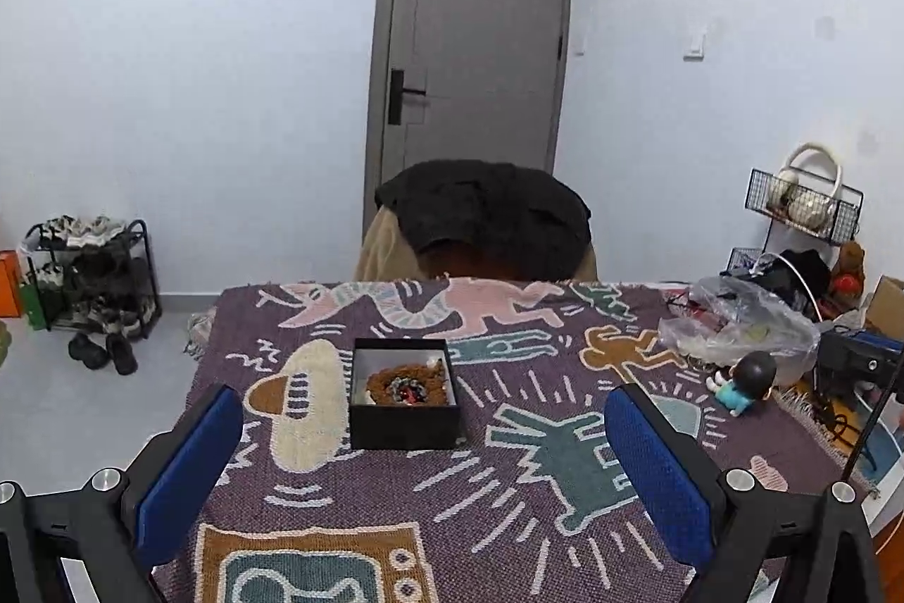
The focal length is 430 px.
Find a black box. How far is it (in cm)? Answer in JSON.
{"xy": [376, 427], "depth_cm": 38.3}
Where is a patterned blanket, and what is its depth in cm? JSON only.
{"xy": [509, 557], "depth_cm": 28.6}
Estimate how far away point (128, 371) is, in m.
1.43
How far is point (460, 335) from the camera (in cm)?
60.4
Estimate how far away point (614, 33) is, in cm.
141.9
